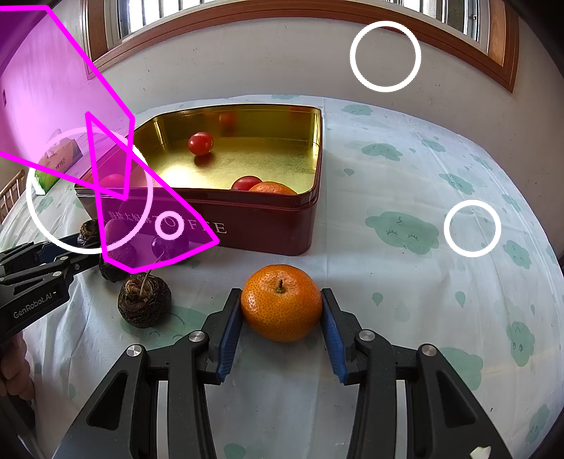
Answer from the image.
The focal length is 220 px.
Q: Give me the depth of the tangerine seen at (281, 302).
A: Maybe 95mm.
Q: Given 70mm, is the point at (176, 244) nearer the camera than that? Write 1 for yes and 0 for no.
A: 0
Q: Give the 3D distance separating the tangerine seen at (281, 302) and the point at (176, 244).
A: 84mm
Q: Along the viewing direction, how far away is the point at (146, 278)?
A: The camera is 114mm from the point at (146, 278).
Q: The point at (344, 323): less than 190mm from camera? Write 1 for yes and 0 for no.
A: 1
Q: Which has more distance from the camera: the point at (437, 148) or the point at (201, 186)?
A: It would be the point at (437, 148).
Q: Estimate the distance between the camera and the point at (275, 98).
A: About 391mm from the camera.
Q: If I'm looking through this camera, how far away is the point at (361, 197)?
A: Maybe 189mm.
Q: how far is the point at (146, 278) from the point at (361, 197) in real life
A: About 185mm apart.
